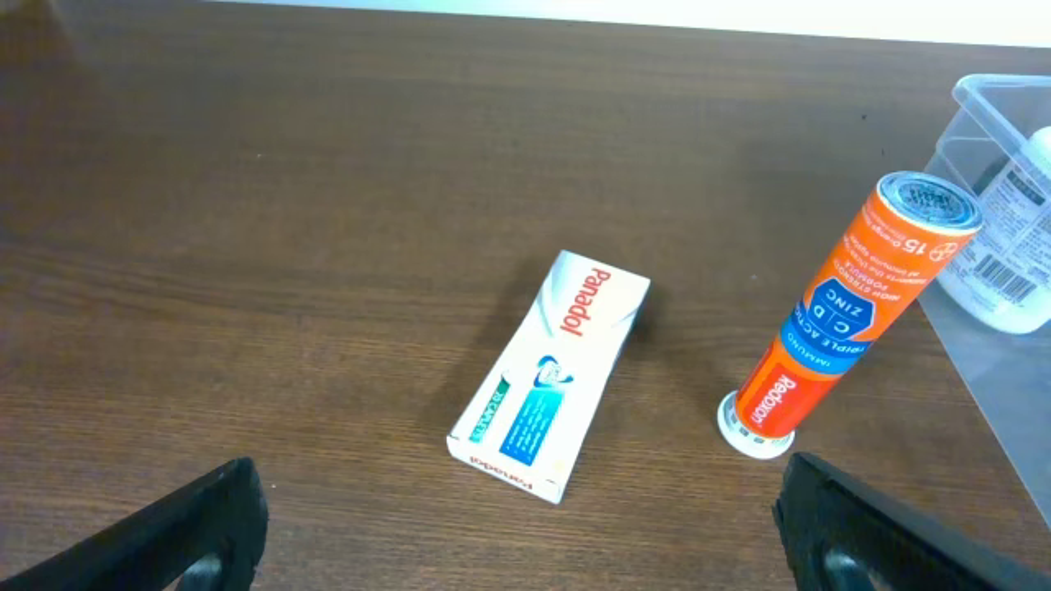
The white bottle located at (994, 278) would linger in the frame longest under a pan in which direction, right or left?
Right.
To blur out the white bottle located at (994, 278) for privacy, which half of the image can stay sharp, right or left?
Left.
